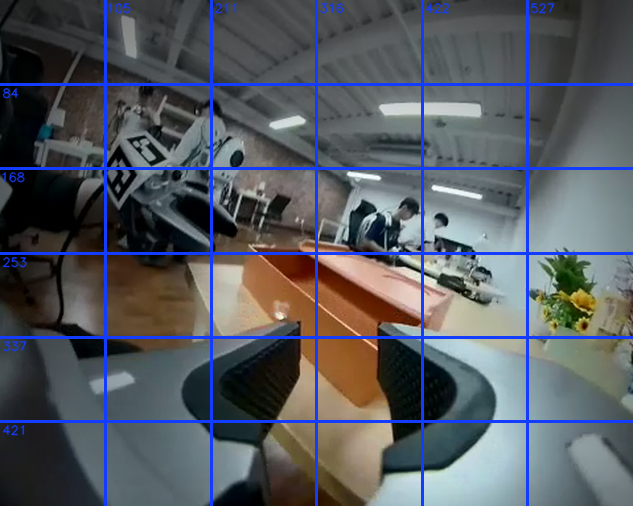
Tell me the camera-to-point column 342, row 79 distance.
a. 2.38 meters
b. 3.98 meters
a

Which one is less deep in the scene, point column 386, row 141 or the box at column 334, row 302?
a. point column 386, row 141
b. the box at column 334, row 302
b

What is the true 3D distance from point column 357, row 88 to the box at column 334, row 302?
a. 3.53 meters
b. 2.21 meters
a

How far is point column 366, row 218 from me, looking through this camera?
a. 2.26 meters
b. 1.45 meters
a

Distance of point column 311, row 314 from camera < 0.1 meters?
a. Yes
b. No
b

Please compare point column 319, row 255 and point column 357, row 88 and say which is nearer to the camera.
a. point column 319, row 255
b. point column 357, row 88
a

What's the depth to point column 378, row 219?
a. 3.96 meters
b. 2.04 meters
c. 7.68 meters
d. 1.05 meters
b

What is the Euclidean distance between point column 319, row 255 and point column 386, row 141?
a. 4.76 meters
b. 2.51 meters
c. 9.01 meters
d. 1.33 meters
a

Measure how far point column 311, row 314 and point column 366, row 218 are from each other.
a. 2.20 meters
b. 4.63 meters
a

